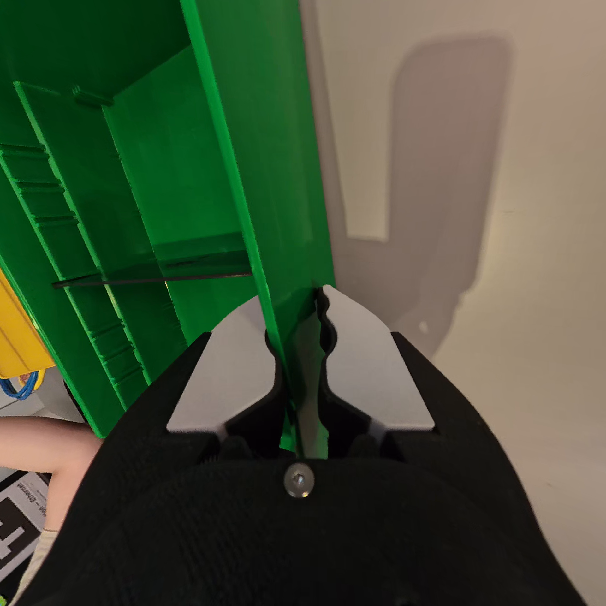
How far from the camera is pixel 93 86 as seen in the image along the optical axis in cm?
17.8

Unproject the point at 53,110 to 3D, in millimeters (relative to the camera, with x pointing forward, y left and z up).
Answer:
(175, 172, 132)

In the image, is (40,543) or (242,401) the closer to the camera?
(242,401)

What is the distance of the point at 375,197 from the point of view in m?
0.150

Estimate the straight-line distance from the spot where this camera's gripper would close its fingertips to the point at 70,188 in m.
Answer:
0.193

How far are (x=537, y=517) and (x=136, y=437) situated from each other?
0.265 metres

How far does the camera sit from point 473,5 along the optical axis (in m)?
0.107

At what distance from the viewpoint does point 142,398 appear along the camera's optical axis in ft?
0.232

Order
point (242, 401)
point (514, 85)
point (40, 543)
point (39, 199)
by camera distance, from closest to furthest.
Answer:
point (242, 401) → point (514, 85) → point (39, 199) → point (40, 543)

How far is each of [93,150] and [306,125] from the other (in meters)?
0.183

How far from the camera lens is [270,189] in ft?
0.306

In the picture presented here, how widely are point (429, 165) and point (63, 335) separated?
27.5cm

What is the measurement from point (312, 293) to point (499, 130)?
114 mm

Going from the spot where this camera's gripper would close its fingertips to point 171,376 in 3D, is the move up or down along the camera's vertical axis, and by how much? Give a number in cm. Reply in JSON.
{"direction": "down", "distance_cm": 2.9}

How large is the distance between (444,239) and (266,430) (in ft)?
0.442

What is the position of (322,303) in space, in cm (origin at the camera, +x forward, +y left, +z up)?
(11.5, -0.9, 0.0)

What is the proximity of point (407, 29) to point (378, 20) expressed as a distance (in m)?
0.015

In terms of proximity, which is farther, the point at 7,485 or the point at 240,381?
the point at 7,485

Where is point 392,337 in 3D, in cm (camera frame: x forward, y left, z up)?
(9.3, -3.3, -1.2)

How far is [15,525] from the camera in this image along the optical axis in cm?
73.3

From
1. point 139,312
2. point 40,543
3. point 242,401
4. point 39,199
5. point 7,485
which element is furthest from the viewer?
point 7,485

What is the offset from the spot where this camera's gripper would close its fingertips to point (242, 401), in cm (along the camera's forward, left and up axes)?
(-7.5, 1.5, -3.4)

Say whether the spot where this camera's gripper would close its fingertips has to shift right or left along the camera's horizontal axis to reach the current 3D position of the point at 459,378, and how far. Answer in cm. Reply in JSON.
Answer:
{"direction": "right", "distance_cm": 10.5}

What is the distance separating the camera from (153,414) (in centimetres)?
6.7

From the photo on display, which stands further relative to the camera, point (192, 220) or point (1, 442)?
point (1, 442)

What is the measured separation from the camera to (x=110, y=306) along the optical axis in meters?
0.221

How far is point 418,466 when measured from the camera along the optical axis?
2.19 inches
